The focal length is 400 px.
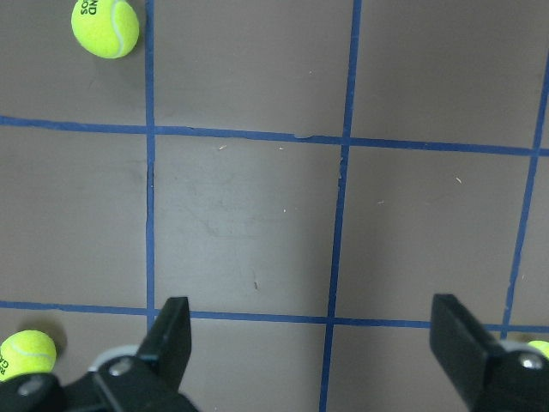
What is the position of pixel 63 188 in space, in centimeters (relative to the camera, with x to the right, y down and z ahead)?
(-27.0, -2.0, 49.6)

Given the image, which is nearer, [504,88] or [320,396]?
[504,88]

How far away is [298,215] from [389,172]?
127mm

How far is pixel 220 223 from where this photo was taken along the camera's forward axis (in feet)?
1.672

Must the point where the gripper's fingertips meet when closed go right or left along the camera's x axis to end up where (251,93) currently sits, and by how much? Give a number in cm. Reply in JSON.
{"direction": "left", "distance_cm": 4.7}

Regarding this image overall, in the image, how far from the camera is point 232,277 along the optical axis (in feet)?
1.717

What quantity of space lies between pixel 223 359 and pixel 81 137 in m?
0.339

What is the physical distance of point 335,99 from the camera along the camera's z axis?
0.485 meters

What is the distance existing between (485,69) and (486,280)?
0.883 feet

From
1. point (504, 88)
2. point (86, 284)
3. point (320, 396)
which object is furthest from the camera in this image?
point (320, 396)

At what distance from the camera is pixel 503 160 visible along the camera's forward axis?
504 mm

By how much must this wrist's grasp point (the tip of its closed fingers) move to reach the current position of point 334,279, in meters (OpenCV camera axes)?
(0.057, 0.060, 0.368)

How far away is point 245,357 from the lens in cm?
54.5

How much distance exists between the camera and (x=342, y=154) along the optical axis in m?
0.497

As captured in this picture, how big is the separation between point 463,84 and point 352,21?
0.154 metres

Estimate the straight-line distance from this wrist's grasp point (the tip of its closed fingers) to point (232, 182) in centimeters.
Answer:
35.5

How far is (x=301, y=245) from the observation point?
0.517m

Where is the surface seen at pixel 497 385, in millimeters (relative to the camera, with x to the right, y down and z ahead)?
(48, 40, 89)

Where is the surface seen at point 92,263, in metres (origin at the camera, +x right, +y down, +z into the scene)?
(-0.243, 0.076, 0.515)

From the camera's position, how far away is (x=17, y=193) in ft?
1.628

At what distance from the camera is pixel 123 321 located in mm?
531

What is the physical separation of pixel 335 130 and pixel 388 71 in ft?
0.302

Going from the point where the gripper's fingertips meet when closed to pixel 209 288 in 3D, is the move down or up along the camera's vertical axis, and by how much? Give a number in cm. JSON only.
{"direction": "down", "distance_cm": 7.2}

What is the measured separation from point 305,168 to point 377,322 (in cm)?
23.0

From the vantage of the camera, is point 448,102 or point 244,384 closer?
point 448,102

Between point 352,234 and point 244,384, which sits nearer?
point 352,234

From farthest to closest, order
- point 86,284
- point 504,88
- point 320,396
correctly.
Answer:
1. point 320,396
2. point 86,284
3. point 504,88
